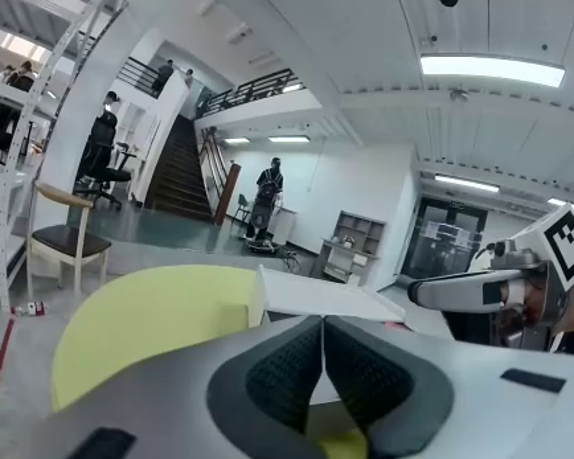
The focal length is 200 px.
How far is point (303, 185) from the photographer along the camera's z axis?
13.551ft

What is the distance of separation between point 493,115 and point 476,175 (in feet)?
5.38

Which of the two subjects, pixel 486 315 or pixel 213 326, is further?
pixel 213 326

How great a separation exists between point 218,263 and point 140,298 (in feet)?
6.22

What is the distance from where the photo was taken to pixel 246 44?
5.31 m

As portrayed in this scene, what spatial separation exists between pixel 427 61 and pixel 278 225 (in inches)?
133.85

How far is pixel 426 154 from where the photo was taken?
9.974 feet

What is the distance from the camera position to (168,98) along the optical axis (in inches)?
129.60

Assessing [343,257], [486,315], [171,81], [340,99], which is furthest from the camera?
[171,81]

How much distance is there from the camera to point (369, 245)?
10.348ft

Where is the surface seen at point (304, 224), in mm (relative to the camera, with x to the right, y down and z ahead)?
(352, -105, 3984)

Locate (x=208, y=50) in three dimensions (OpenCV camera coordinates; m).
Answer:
(-2.839, -5.805, 5.141)

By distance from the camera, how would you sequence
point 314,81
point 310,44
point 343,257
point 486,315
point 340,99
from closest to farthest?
point 486,315
point 310,44
point 314,81
point 340,99
point 343,257

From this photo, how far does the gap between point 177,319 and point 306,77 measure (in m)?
2.71

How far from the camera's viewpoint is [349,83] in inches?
86.46

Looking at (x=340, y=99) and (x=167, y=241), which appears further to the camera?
(x=340, y=99)

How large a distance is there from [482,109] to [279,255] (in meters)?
3.09

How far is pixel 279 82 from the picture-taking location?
387.9 cm

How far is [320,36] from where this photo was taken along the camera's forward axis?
1.60m

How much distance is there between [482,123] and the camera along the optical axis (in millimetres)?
1644

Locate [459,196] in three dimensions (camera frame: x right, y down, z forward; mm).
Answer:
(4091, -768, 3675)

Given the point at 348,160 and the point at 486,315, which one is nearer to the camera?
the point at 486,315

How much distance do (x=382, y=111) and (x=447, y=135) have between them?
3.592 ft
